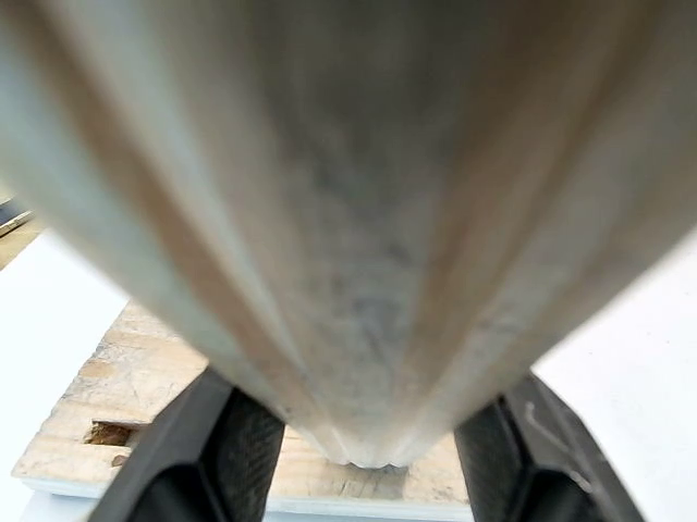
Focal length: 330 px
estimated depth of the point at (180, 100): 1.6 in
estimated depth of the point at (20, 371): 8.9 in
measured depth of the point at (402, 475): 4.5 in
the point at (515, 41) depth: 1.4 in
